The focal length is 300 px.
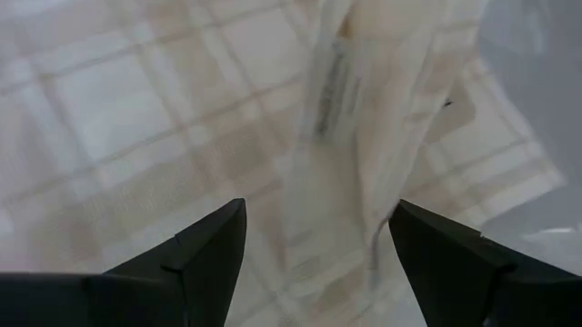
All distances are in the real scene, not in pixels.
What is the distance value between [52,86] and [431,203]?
0.591 ft

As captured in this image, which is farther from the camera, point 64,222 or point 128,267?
point 64,222

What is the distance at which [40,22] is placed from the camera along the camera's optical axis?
0.395 feet

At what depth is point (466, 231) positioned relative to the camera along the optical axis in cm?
7.8

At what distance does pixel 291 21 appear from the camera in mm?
153

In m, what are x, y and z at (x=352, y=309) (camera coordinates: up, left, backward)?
(-0.064, -0.027, -0.132)

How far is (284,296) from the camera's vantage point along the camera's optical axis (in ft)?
0.409

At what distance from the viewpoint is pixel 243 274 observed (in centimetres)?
12.2

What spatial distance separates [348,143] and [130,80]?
0.102 m

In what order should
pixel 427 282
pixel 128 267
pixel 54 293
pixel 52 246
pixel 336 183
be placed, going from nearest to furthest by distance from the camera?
1. pixel 54 293
2. pixel 128 267
3. pixel 427 282
4. pixel 52 246
5. pixel 336 183

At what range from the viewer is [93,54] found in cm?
12.3

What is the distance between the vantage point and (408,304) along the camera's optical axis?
5.50 inches

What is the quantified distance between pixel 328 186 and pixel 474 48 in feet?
0.458

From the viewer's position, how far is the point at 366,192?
0.142 m

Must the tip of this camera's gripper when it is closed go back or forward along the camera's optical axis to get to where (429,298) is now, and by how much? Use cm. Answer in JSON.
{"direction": "back", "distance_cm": 2.5}

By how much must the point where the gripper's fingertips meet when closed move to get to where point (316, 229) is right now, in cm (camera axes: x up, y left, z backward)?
(-0.9, 0.0, -2.4)

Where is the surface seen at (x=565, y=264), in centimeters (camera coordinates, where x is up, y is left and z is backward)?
(-5.8, -16.1, -17.2)

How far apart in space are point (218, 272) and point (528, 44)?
0.835 ft

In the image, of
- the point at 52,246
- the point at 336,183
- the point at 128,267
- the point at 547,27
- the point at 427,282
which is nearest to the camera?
the point at 128,267

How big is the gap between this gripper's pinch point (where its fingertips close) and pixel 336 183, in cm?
3.4

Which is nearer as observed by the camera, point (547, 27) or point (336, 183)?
point (336, 183)

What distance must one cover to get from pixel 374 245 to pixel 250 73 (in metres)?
0.101

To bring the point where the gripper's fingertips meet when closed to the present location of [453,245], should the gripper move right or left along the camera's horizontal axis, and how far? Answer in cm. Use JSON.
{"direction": "right", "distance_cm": 3.0}

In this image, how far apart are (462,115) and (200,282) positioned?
0.557 feet

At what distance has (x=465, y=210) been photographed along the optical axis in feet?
0.518

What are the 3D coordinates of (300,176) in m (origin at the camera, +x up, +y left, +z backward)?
(-0.005, -0.003, -0.136)

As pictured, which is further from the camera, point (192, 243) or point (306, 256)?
point (306, 256)
